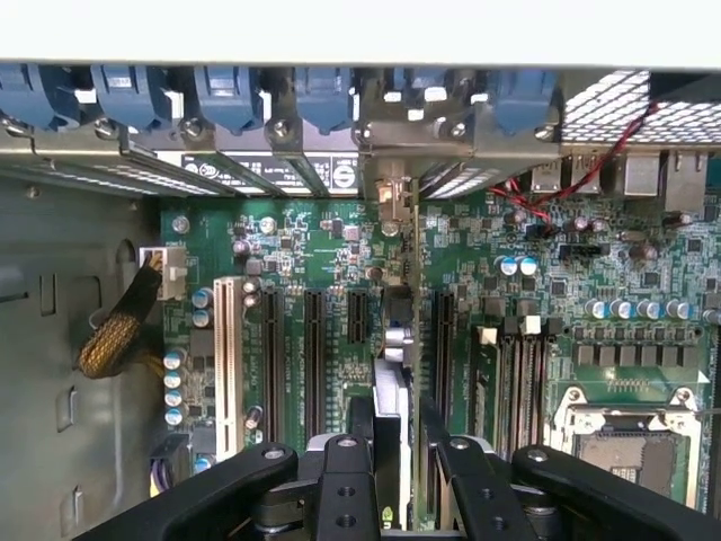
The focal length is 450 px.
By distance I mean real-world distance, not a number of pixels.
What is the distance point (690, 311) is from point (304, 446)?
201 mm

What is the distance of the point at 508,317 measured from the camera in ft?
0.654

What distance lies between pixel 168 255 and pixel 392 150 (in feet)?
0.420

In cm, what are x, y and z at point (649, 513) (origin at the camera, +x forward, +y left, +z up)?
(7.7, -5.1, -4.2)

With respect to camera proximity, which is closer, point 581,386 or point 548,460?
point 548,460

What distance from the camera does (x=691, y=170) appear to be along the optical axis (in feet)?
0.598

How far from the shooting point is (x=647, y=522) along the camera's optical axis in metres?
0.076

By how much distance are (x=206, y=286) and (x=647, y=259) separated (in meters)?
0.211

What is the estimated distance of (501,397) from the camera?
218 mm

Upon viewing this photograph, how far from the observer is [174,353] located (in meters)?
0.212

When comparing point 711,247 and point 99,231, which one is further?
point 711,247

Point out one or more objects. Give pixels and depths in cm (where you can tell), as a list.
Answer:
- CPU socket [631, 445]: 22.0 cm
- gpu [391, 339]

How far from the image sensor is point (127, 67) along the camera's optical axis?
0.085 meters

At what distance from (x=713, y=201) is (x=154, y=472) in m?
0.290

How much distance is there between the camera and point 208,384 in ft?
0.712

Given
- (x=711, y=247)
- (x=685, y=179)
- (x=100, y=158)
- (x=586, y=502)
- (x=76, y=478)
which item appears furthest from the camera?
(x=711, y=247)

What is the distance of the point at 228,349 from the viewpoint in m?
0.207

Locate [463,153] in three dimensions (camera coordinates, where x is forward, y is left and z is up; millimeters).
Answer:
(104, -25, 29)
